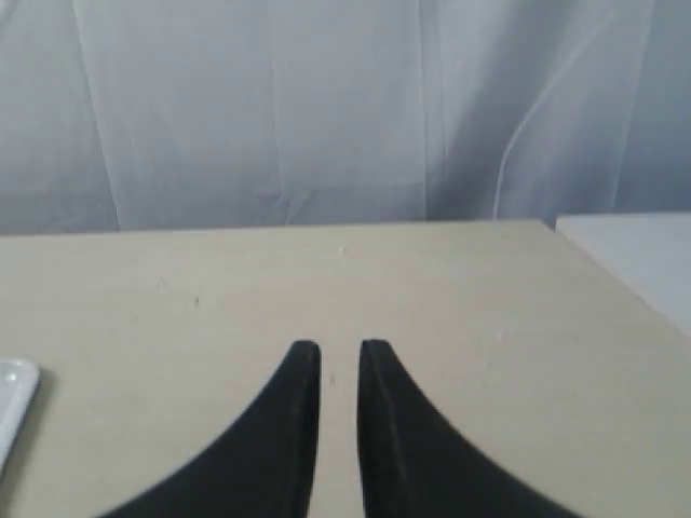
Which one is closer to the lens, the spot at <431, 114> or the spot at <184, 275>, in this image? the spot at <184, 275>
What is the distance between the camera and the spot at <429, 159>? 0.807 meters
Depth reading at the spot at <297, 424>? 0.081 meters
